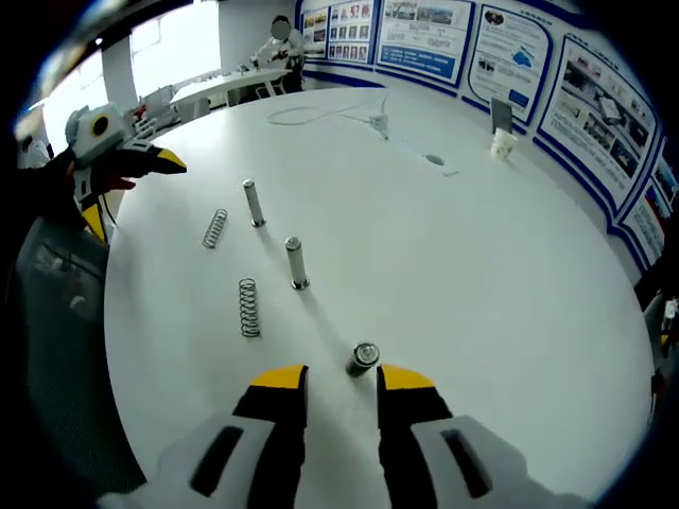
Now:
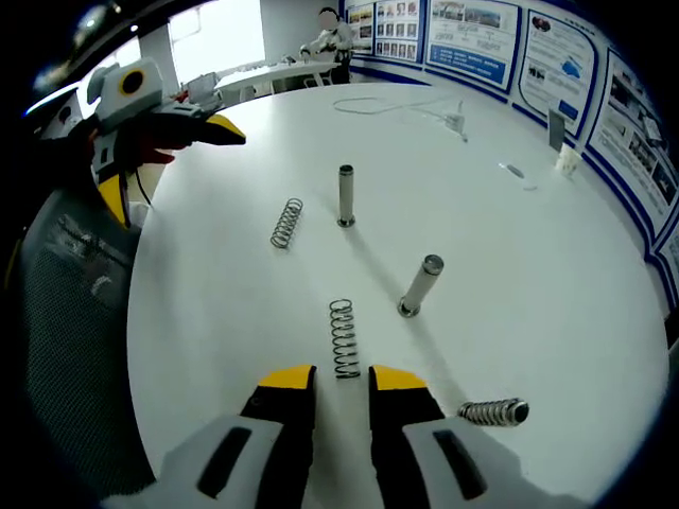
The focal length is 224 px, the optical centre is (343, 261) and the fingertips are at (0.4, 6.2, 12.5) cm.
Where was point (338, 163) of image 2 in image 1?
[269, 174]
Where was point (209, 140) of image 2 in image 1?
[160, 170]
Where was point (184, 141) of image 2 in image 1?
[142, 171]
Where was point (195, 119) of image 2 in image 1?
[149, 154]
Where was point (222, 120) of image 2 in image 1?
[169, 154]
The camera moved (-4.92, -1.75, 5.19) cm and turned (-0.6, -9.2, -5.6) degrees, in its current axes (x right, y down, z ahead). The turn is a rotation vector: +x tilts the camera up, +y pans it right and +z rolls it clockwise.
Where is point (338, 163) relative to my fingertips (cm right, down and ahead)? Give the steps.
Same point in image 1: (269, 174)
Lens distortion: too large to triangulate
Estimated depth ≈ 26.5 cm
Right of the camera ≈ -0.6 cm
Down from the camera ≈ -12.5 cm
Offset = (right, down, depth) − fingertips = (-0.6, -12.5, 26.5) − (0.4, 6.2, 12.5) = (-1.0, -18.7, 14.0) cm
Would the fingertips close on that exact spot? no
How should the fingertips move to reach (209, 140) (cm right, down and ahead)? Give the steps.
Same point in image 1: (160, 170)
Lens distortion: too large to triangulate
Estimated depth ≈ 16.0 cm
Right of the camera ≈ -12.6 cm
Down from the camera ≈ -11.5 cm
Offset = (right, down, depth) − fingertips = (-12.6, -11.5, 16.0) − (0.4, 6.2, 12.5) = (-13.0, -17.7, 3.5) cm
Would the fingertips close on that exact spot? no
